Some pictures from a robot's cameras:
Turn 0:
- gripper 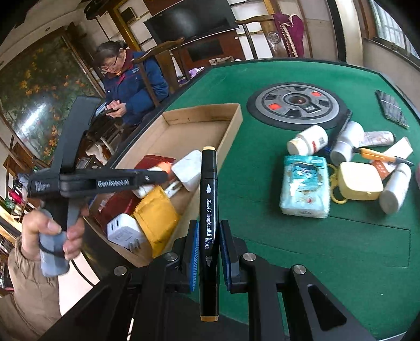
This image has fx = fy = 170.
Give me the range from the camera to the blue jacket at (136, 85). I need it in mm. 831 millimetres
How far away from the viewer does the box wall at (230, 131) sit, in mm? 255 millimetres
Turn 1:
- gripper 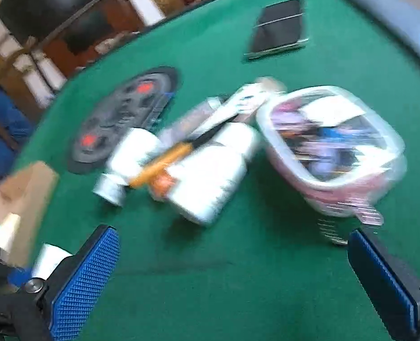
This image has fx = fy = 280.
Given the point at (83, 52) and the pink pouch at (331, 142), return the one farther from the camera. the point at (83, 52)
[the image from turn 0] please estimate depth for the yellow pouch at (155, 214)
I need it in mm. 197 millimetres
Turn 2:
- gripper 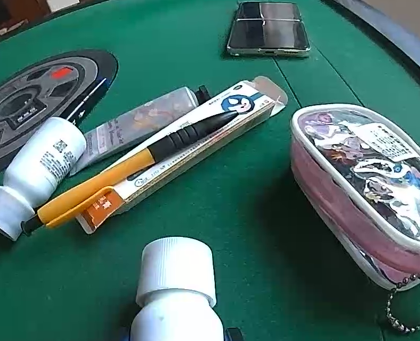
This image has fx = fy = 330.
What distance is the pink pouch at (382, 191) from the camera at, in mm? 121 millimetres
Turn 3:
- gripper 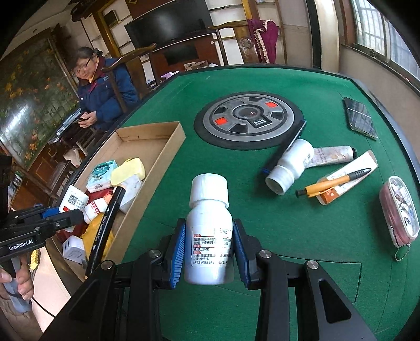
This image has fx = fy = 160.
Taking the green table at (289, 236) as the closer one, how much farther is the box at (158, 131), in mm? 155 millimetres
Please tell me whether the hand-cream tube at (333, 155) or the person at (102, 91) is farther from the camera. the person
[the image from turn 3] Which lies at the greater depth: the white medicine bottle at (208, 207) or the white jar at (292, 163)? the white jar
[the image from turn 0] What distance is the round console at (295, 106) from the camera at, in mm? 289 millimetres
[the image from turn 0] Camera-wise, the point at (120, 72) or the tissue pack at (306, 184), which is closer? the tissue pack at (306, 184)
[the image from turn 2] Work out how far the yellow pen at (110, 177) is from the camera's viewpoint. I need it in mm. 162 millimetres
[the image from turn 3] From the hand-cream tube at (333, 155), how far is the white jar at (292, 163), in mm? 86 millimetres
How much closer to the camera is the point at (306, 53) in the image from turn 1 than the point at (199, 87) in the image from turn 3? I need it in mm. 197 millimetres
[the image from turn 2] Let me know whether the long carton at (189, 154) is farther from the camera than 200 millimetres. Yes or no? no
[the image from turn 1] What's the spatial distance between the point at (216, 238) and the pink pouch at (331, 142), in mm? 104 millimetres
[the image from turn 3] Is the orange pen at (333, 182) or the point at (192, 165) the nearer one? the orange pen at (333, 182)
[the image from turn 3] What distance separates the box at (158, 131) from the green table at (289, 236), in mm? 296 millimetres
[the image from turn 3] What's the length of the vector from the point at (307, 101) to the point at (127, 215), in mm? 426 millimetres
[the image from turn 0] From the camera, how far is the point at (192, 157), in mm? 241 millimetres
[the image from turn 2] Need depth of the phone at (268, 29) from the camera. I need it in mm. 316 millimetres
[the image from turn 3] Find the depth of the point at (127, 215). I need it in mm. 180 millimetres
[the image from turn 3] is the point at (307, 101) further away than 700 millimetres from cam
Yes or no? no
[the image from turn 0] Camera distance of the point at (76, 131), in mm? 113 millimetres
